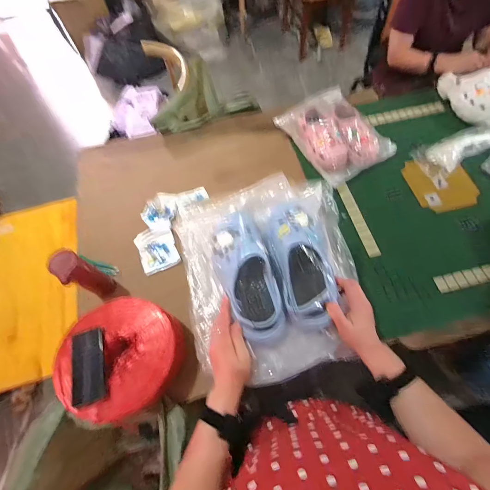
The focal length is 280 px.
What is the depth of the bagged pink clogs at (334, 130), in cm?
105.3
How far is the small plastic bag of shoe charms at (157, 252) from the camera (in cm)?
91.1
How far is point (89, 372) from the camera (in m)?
0.655
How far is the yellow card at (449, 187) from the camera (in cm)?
102.4
